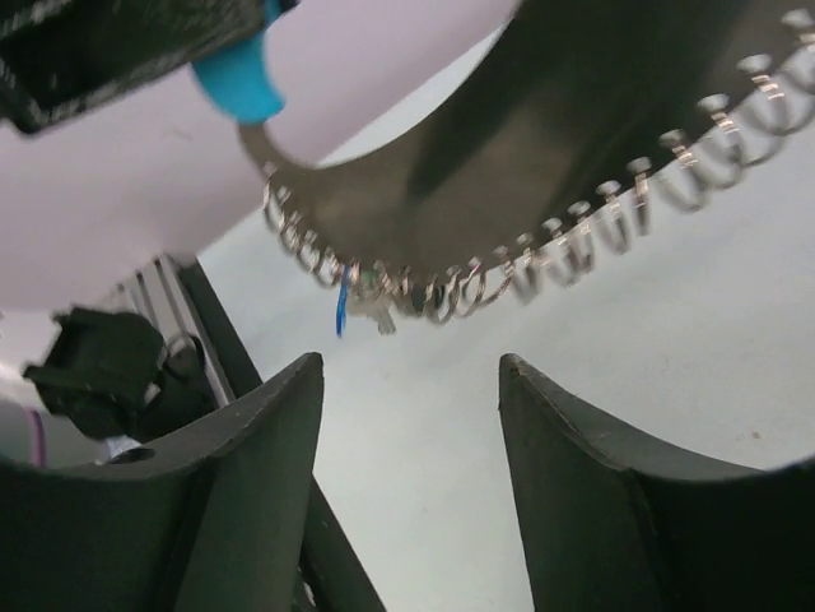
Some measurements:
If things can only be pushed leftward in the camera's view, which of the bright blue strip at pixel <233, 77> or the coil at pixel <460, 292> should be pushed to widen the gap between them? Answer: the bright blue strip
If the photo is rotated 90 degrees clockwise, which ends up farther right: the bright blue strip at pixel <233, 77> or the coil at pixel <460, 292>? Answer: the bright blue strip
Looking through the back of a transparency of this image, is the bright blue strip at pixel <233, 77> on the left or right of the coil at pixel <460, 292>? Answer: right
